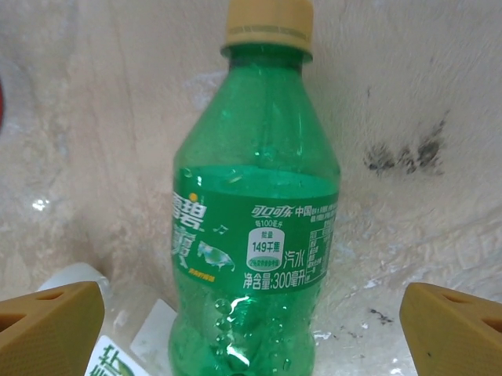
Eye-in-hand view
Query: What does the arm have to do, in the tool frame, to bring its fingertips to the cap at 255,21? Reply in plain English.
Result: The gripper should go 1 mm to the right, 75 mm up and 41 mm forward.
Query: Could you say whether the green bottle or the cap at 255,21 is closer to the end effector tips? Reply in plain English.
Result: the green bottle
